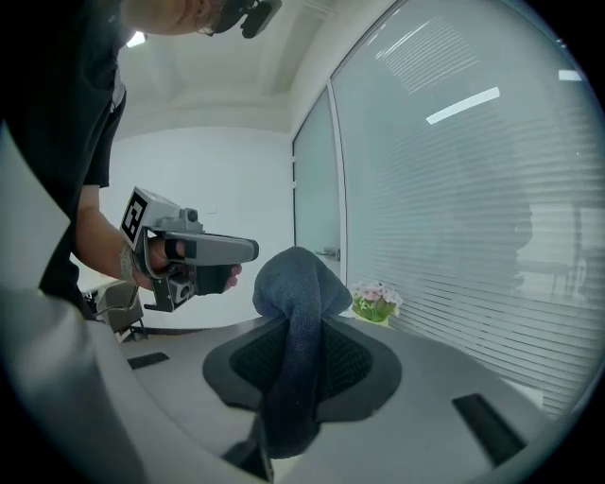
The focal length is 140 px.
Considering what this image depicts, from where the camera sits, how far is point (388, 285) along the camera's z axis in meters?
0.51

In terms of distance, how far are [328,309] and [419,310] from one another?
0.49 meters

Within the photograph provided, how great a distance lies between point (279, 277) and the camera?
0.11 m

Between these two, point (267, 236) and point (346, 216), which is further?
point (267, 236)

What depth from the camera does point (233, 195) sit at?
1.38 metres

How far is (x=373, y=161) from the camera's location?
1.783 feet

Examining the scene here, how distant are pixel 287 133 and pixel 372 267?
6.035 ft

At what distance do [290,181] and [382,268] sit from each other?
4.586ft

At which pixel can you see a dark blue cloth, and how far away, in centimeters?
(296,312), 9.5 centimeters

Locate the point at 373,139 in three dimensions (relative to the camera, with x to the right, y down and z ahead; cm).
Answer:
(31.4, -45.7, 52.3)

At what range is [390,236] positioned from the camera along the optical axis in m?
0.50

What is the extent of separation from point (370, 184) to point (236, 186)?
1.33m

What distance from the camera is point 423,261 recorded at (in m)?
0.38

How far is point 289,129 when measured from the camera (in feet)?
5.12

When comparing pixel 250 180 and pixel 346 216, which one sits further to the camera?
pixel 250 180

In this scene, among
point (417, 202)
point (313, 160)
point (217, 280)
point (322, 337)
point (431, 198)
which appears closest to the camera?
point (322, 337)

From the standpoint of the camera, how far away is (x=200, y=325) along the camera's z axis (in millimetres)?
1254

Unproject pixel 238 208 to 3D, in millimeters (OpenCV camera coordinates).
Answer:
(-684, -342, 1400)
